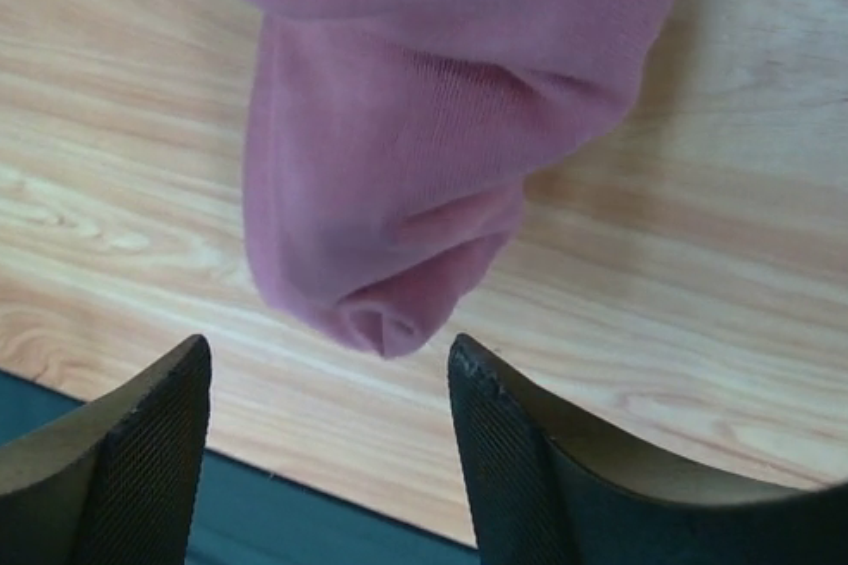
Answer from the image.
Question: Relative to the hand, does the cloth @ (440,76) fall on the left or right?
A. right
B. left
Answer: A

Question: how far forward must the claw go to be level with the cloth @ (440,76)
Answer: 1.6 cm.

